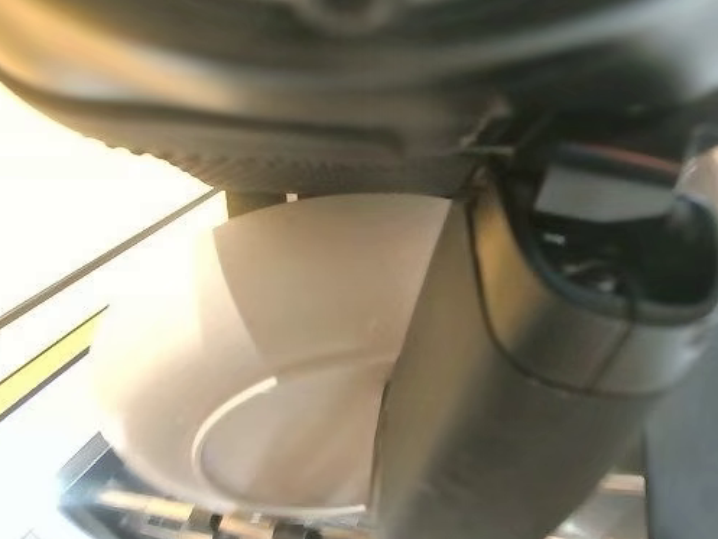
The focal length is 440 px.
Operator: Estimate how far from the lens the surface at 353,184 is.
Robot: 8.3 cm.
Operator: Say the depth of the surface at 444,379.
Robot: 6.2 cm.
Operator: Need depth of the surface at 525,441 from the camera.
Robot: 5.9 cm.
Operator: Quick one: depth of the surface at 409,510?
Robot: 7.5 cm.
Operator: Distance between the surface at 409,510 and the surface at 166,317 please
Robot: 6.7 cm.
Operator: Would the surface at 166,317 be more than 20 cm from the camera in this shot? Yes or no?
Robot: No.
